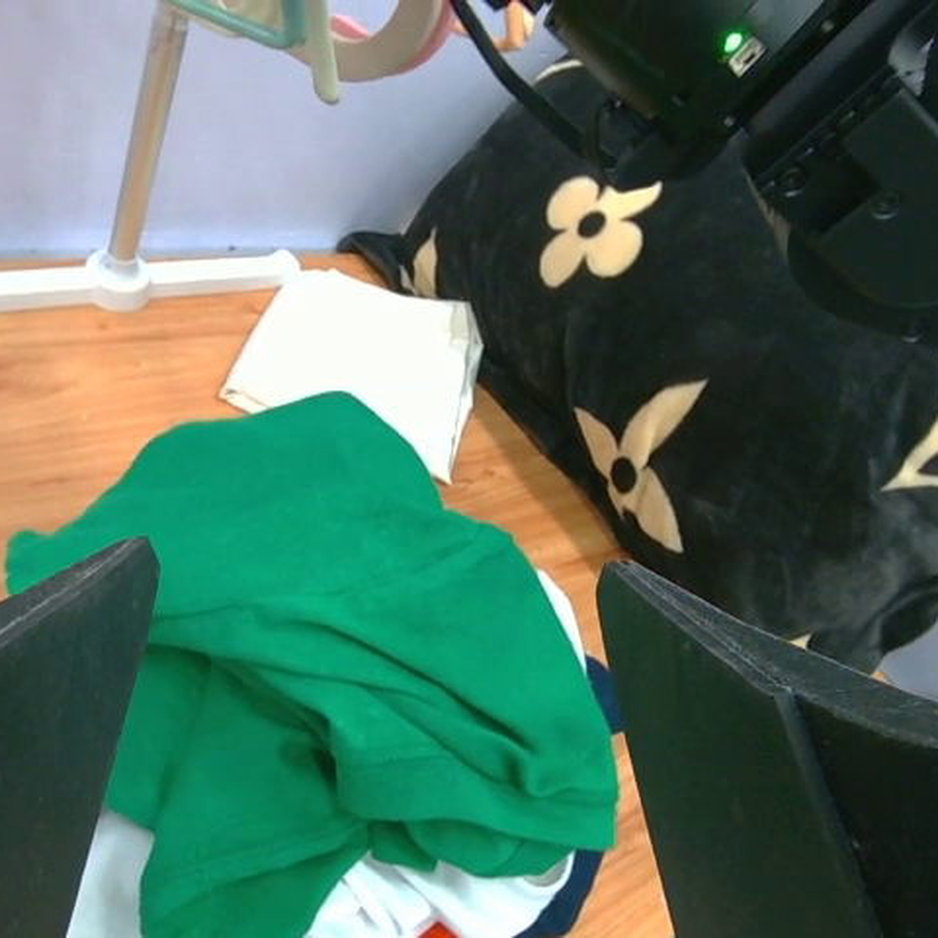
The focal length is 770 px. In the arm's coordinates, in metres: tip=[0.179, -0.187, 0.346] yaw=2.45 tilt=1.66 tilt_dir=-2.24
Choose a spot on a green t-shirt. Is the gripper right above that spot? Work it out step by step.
Green t-shirt: pixel (360, 684)
Where the gripper would land: (231, 836)
Offset right in the image: about 0.025 m
Offset up in the image: about 0.030 m
Image right, in the arm's axes = (cos(yaw), sin(yaw)) = (cos(2.45), sin(2.45)) = (-0.770, 0.638)
Image up, in the arm's axes = (-sin(yaw), cos(yaw)) = (-0.638, -0.770)
Move = offset right * image right + offset up * image up = 0.025 * (-0.770, 0.638) + 0.030 * (-0.638, -0.770) = (-0.038, -0.007) m
Target = tip + move = (0.179, -0.187) + (-0.038, -0.007) = (0.141, -0.194) m
Distance to move = sqrt((-0.038)^2 + (-0.007)^2) = 0.039 m
Lined up (within 0.02 m)? 0.039 >= 0.02, so no
